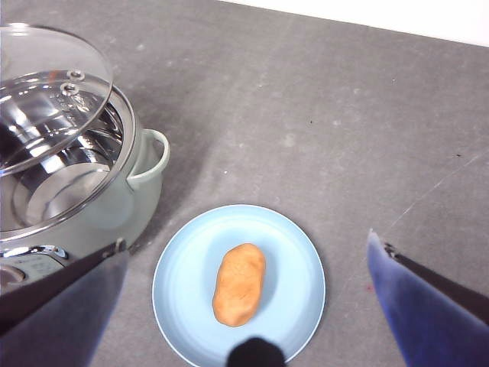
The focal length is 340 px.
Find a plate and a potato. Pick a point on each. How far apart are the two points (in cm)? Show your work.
Plate: pixel (286, 319), depth ≈ 39.8 cm
Potato: pixel (241, 271), depth ≈ 37.4 cm
Offset in the image plane ≈ 7.9 cm
Depth offset = 39.8 − 37.4 = 2.4 cm
Total distance = √(offset in the image plane² + depth offset²) = √(7.9² + 2.4²) = 8.3 cm
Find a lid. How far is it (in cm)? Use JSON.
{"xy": [55, 76], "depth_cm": 43.5}
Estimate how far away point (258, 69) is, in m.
0.64
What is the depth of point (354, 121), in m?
0.56
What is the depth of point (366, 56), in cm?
64.7
